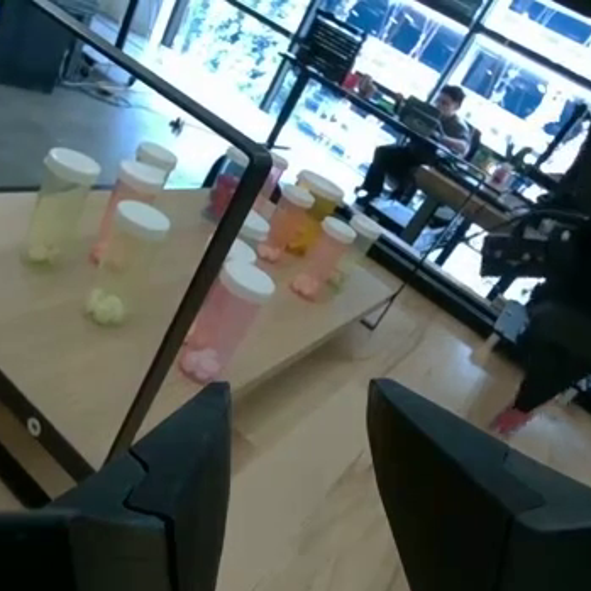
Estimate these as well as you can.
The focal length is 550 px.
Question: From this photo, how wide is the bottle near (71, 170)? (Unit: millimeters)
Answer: 23 mm

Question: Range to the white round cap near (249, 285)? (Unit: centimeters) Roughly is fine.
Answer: 26 cm

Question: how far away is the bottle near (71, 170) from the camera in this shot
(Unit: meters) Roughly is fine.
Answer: 0.28 m

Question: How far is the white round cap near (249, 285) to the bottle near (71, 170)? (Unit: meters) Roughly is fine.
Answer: 0.11 m

